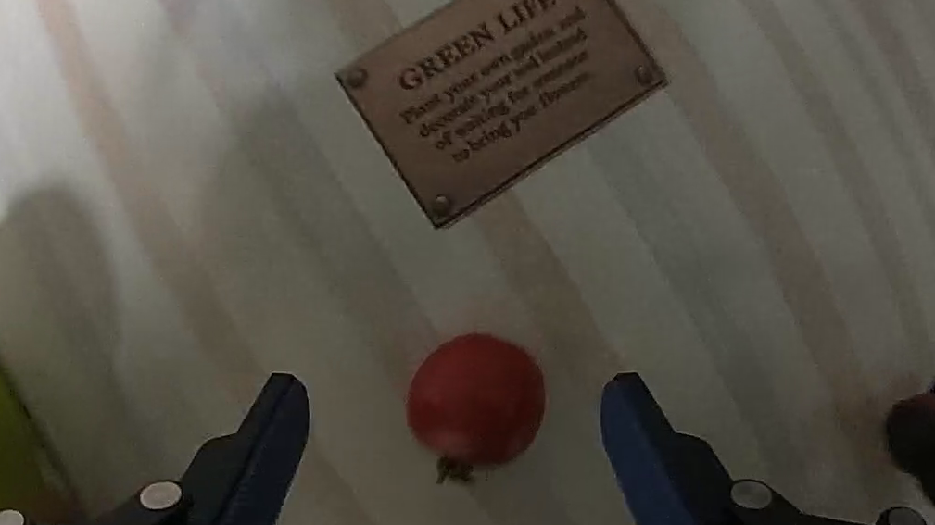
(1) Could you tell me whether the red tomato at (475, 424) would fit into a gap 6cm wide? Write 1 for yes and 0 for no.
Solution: 1
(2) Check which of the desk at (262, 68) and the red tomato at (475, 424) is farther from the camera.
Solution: the desk
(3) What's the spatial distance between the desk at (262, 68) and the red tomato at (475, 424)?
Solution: roughly 104mm
